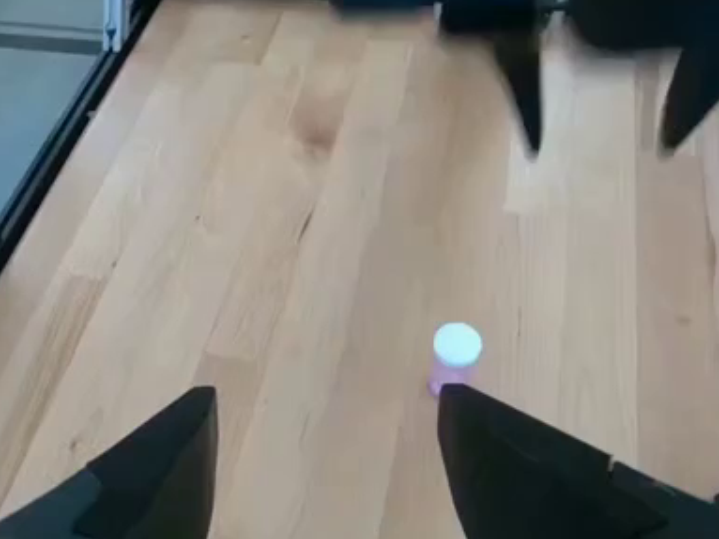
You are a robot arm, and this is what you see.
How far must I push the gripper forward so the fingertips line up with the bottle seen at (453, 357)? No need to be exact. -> 21 cm.
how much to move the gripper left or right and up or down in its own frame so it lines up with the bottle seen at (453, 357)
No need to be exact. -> 9 cm right, 9 cm down.
